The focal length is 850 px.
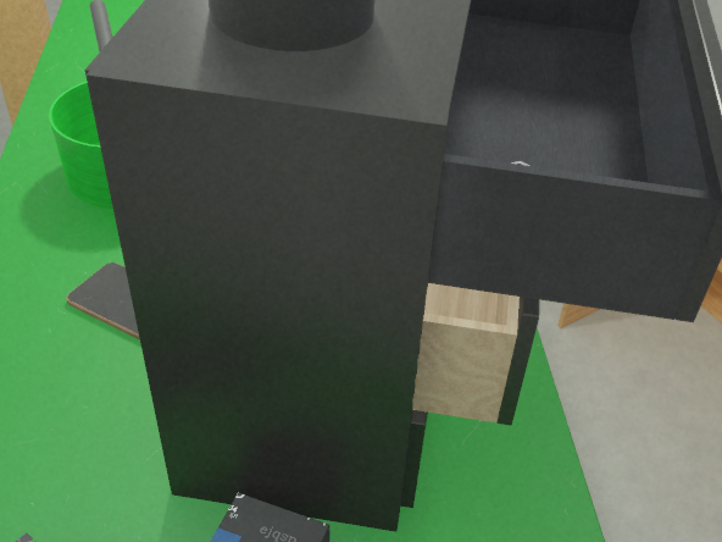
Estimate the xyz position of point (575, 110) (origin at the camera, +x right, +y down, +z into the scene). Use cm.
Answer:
(19.2, -14.4, 75.1)

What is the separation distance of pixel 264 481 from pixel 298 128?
37.0cm

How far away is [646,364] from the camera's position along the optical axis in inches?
84.77

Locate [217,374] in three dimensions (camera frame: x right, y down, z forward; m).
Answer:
(-0.110, 0.079, 0.657)

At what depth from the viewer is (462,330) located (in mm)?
606

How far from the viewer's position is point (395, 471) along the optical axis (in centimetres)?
70.2

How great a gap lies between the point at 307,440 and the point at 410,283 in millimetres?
202

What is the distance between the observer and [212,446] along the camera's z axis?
28.44 inches

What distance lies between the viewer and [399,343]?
0.598 meters

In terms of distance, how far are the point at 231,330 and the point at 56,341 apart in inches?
14.90

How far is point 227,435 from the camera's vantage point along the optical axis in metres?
0.708

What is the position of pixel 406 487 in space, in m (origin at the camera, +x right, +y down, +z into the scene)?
(0.040, 0.191, 0.746)

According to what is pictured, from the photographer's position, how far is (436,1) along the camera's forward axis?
0.589 metres

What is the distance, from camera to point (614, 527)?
180.1 cm

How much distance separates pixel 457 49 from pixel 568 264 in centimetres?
15.6

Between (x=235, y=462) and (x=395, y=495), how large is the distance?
14.0 cm

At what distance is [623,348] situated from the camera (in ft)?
7.191

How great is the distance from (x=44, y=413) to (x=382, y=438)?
371mm
